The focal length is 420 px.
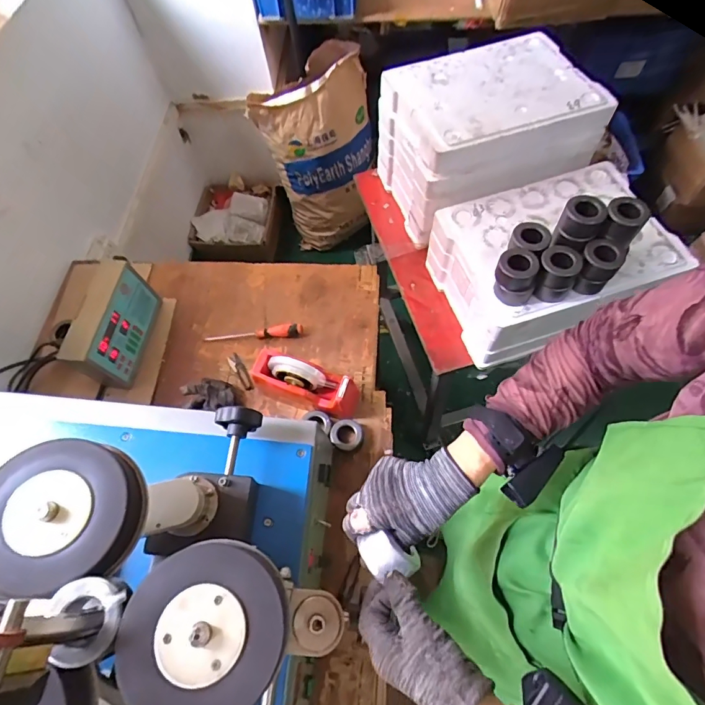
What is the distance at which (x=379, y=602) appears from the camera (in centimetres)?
40.3

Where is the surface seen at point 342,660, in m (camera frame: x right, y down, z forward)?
(-0.016, 0.493, 0.676)

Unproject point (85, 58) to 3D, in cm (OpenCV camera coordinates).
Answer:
(-71.1, -78.2, 112.3)

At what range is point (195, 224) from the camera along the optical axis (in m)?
1.666

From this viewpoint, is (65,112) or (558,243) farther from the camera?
(65,112)

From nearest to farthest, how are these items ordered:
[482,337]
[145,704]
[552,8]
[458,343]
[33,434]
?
[145,704], [33,434], [482,337], [458,343], [552,8]

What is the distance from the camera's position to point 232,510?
0.538 meters

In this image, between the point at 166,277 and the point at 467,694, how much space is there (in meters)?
0.978

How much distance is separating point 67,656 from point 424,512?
32.0 cm

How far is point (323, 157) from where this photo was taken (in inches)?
56.32

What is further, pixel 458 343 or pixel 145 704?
pixel 458 343

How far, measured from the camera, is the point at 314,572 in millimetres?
647

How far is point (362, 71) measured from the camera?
1369 mm

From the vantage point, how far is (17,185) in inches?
35.92

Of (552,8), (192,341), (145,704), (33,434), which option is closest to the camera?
(145,704)

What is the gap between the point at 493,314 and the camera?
2.393 ft

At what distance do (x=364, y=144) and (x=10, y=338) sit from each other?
1.197 metres

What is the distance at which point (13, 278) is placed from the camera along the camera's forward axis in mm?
899

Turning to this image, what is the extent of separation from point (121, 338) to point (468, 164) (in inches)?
30.34

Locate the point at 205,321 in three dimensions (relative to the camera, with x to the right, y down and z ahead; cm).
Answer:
(-33.9, -7.1, 97.0)

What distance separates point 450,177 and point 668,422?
658mm

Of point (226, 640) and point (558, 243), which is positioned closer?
point (226, 640)

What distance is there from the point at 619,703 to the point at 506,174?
2.702ft
